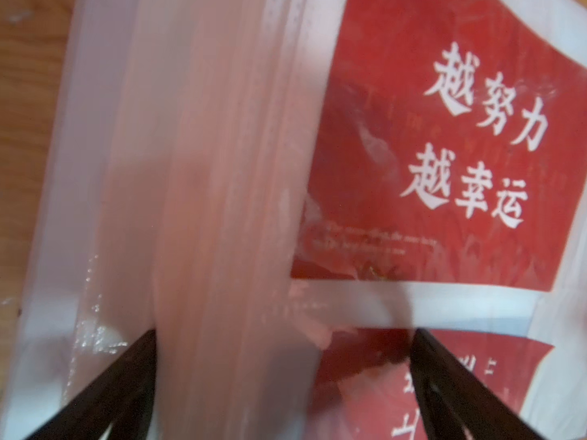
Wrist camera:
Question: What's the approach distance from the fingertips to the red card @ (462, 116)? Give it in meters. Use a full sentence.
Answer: Along the gripper's pointing direction, the red card @ (462, 116) lies ahead of the fingertips by 0.030 meters.

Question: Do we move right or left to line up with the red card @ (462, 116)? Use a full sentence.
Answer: The red card @ (462, 116) lies to the gripper's right.

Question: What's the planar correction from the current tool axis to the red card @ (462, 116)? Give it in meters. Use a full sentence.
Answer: The alignment correction needed for the red card @ (462, 116) in the gripper's own frame is 0.061 meters right and 0.068 meters up.

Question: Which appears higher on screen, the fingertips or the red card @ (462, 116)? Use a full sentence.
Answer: The red card @ (462, 116) is higher in the frame.

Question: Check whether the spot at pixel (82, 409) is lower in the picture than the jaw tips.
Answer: Yes.

